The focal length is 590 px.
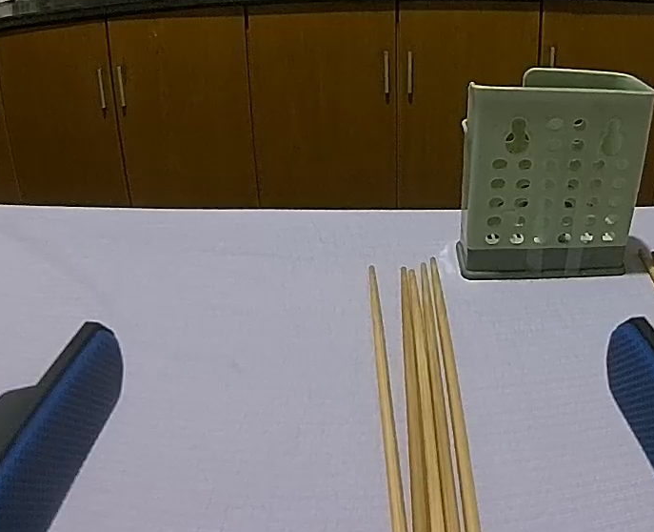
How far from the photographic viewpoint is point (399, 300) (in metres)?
0.42

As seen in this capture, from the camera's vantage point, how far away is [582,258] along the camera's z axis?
0.42 meters

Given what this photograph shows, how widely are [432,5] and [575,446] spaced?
4.308ft

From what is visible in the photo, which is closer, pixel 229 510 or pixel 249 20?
pixel 229 510

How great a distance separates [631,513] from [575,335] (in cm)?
14.8

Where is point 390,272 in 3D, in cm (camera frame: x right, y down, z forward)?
(4.9, 0.5, 45.1)

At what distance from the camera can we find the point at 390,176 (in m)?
1.59

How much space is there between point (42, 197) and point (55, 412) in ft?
5.88

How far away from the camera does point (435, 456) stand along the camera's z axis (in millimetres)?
289

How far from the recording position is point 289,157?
61.89 inches

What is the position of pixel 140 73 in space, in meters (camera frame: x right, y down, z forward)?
(-0.511, -0.499, 1.458)

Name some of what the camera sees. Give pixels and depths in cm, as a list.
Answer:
- green holder [552,183]: 39.1 cm

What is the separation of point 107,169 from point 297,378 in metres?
1.44

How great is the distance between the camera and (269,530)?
0.845ft

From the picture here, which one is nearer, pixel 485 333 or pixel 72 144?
pixel 485 333

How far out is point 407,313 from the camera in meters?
0.40

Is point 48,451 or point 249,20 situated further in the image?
point 249,20

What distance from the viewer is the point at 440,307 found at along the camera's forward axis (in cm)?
40.2
